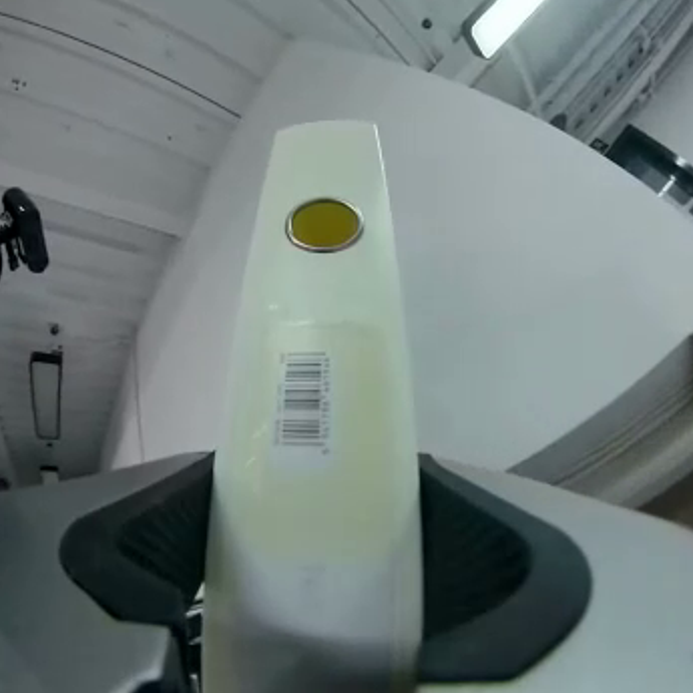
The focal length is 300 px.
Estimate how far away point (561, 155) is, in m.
0.329
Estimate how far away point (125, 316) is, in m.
1.896
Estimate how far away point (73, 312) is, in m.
1.666
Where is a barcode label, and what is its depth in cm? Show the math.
Pixel: (306, 428)
Edge pixels: (278, 402), (330, 402)
Span in pixels = 330 - 278 = 52 px
Actual span ≈ 1.6 cm
Depth = focal length · actual span / span in pixels = 300 · 1.6 / 52 = 9.2 cm
